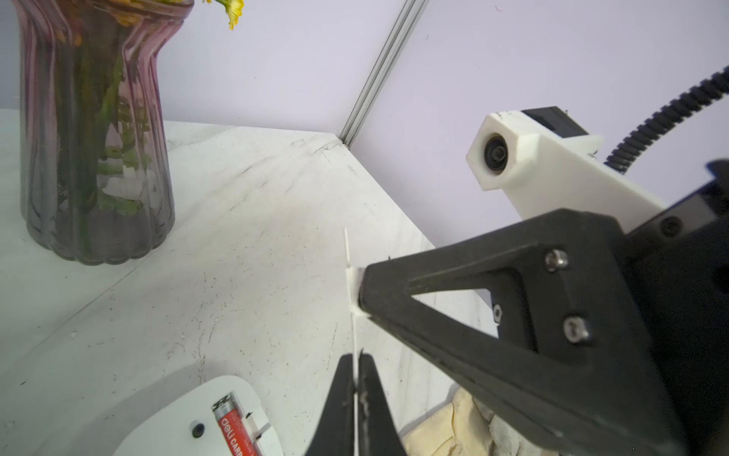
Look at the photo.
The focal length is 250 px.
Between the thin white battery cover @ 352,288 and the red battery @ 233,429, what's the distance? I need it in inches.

approx. 6.6 inches

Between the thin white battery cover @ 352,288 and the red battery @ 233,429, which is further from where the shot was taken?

the red battery

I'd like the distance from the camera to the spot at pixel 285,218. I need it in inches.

approx. 15.6 inches

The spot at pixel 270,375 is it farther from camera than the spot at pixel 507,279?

yes

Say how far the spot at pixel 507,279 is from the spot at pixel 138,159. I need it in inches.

approx. 10.5 inches

